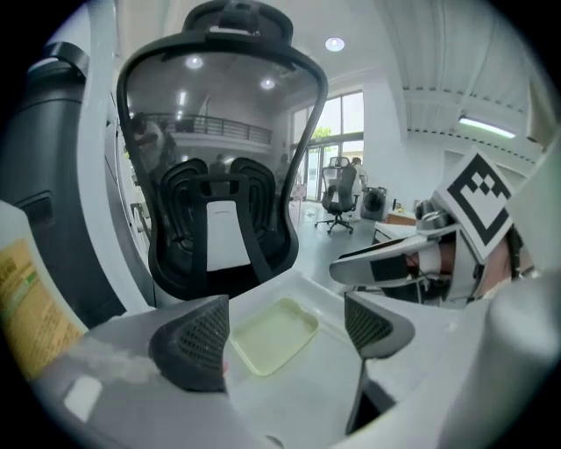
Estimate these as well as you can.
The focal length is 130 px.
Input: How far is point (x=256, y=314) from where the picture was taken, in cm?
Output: It's about 18.5 centimeters away.
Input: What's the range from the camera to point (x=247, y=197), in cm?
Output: Its depth is about 27.7 centimeters.
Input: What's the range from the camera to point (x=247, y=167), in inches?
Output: Looks like 12.2 inches.
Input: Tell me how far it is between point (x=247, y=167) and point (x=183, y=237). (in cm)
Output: About 23.6 centimeters.
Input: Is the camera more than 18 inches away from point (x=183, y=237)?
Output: No
